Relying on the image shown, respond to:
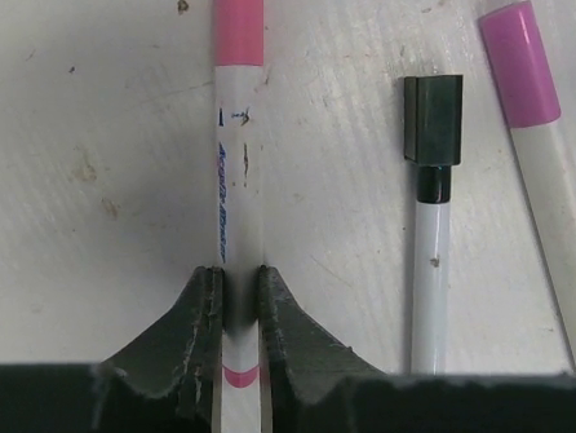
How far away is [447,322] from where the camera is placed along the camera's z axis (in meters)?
0.158

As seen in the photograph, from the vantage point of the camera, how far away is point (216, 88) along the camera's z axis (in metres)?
0.136

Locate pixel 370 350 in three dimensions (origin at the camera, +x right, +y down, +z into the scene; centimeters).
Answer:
(2.5, 4.2, 16.0)

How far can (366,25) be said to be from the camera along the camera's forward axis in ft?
0.446

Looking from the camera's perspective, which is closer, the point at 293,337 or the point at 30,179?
the point at 293,337

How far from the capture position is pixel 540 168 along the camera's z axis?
141mm

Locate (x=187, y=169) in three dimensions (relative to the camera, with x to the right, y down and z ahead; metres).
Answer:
(-0.029, -0.013, 0.143)

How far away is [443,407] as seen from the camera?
0.033 metres

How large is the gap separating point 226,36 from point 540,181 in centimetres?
9.3

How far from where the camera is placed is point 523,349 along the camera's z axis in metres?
0.161

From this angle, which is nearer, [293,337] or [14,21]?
[293,337]

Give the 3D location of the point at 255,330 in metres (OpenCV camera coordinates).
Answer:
(-0.010, 0.032, 0.144)

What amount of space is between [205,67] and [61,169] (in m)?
0.051

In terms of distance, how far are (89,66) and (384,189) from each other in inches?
3.51

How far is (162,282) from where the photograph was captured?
0.496ft

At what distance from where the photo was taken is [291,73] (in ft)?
0.453

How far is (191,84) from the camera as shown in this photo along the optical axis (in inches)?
5.42

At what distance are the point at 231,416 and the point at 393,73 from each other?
0.117 m

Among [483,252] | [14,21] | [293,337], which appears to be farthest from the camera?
[483,252]

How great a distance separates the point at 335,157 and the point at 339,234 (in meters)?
0.023

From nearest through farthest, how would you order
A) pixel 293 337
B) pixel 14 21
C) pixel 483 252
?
pixel 293 337
pixel 14 21
pixel 483 252

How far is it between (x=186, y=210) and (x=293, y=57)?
5.2 centimetres
